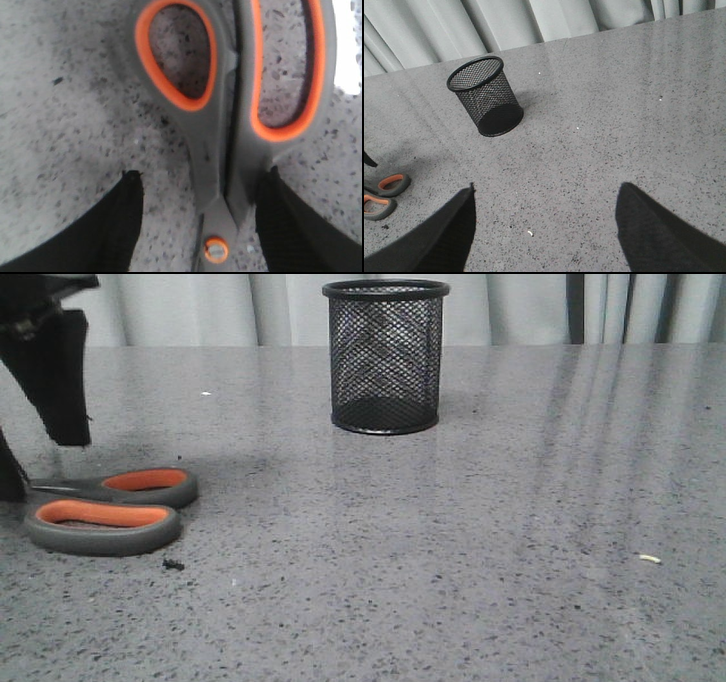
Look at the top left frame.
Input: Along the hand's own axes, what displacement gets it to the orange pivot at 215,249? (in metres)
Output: 0.007 right, 0.034 down and 0.009 forward
